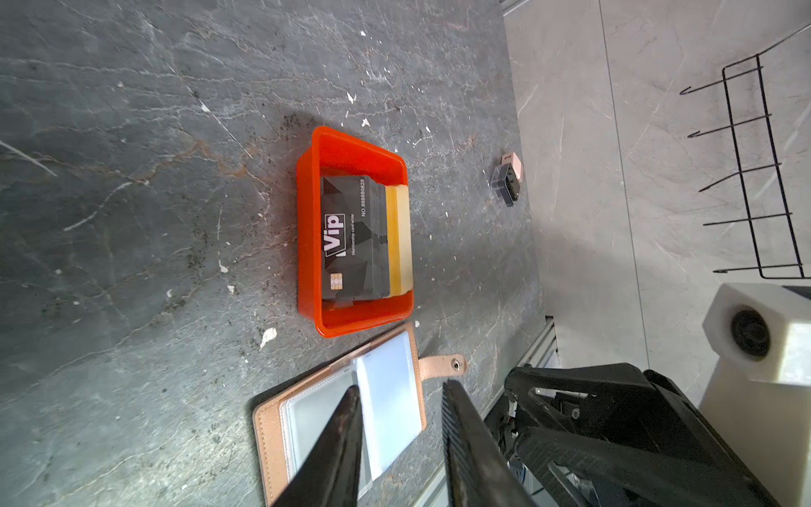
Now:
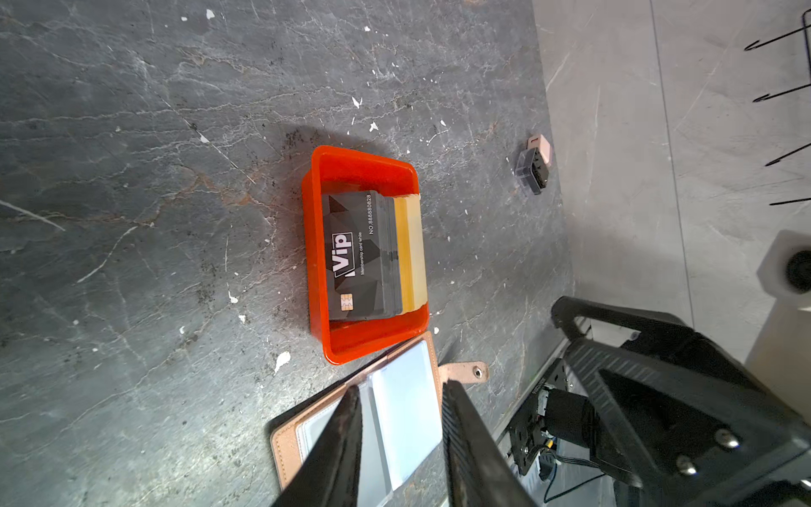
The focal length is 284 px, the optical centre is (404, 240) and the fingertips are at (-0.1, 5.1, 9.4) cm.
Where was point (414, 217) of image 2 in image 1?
[403, 206]
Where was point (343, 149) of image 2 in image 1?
[341, 133]
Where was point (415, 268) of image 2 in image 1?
[402, 253]
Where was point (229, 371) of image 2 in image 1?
[214, 341]
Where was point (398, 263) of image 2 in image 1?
[387, 247]
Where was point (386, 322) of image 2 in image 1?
[373, 304]
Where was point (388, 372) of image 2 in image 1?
[371, 358]
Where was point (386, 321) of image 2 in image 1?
[373, 303]
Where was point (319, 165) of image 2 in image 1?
[319, 143]
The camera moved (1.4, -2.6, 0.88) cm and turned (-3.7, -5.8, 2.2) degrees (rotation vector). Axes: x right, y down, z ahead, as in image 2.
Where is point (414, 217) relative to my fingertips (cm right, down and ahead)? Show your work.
Match in image 1: (403, 206)
Lens distortion: small
Without the rotation = (403, 206) rotated by (3.7, 5.8, -2.2) degrees = (430, 187)
Disparity in y = 187 − 217 = -30 px
Pixels from centre = 187 − 240 = -53 px
Depth = (focal length × move down − pixels from centre × move ahead) / disparity = (284 × (-2.6) − (-53) × 0.88) / (-30) = (-738.4 − (-46.64)) / (-30) = -691.76 / (-30) = 23.1 cm
Right of the camera ≈ 0.8 cm
Down from the camera ≈ -1.7 cm
From the fingertips = (right, down, depth) − fingertips = (0.8, -1.7, 23.1) − (-0.1, 5.1, 9.4) = (0.9, -6.8, 13.7) cm
Would closing now pinch that exact spot? no
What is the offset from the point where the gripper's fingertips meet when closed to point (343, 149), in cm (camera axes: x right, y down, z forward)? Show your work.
Match in image 1: (341, 133)
Lens distortion: small
Without the rotation = (341, 133) rotated by (3.7, 5.8, -2.2) degrees = (365, 116)
Disparity in y = 116 − 149 = -33 px
Pixels from centre = 116 − 240 = -124 px
Depth = (focal length × move down − pixels from centre × move ahead) / disparity = (284 × (-2.6) − (-124) × 0.88) / (-33) = (-738.4 − (-109.12)) / (-33) = -629.28 / (-33) = 19.1 cm
Right of the camera ≈ -4.1 cm
Down from the camera ≈ -5.7 cm
From the fingertips = (right, down, depth) − fingertips = (-4.1, -5.7, 19.1) − (-0.1, 5.1, 9.4) = (-4.0, -10.8, 9.7) cm
Would closing now pinch that exact spot? no
